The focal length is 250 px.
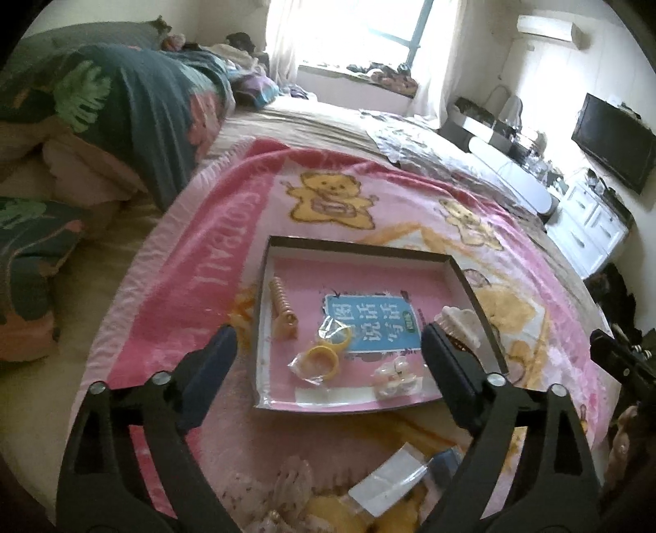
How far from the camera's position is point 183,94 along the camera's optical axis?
0.292 meters

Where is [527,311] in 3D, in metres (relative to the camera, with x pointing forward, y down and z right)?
(0.394, 0.103, 0.414)

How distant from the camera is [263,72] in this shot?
1683mm

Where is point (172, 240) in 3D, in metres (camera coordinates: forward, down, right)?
(0.325, -0.031, -0.230)

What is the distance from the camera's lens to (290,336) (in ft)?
0.888

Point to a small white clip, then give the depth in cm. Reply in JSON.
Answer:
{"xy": [396, 375], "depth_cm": 23.0}

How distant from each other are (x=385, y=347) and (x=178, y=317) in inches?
9.76

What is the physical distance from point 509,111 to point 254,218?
2.979 meters

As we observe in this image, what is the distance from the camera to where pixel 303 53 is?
200.7 centimetres

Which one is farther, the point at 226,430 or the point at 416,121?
the point at 416,121

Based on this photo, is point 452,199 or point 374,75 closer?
point 452,199

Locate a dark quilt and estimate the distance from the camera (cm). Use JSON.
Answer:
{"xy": [135, 115], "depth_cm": 21.5}

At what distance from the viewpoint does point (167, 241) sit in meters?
0.317

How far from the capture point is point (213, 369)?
3.48 inches

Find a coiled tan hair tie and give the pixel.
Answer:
(282, 306)

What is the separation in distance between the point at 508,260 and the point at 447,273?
27.6cm

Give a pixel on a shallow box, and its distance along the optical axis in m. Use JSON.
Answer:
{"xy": [361, 250], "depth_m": 0.369}

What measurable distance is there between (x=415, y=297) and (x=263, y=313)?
21.7 centimetres

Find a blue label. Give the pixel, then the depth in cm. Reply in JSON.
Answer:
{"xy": [371, 324], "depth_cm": 30.3}

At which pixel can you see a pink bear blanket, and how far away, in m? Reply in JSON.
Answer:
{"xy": [213, 230], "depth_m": 0.364}

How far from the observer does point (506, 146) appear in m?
1.746

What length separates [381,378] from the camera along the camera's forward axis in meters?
0.232

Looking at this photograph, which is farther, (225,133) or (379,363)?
(225,133)
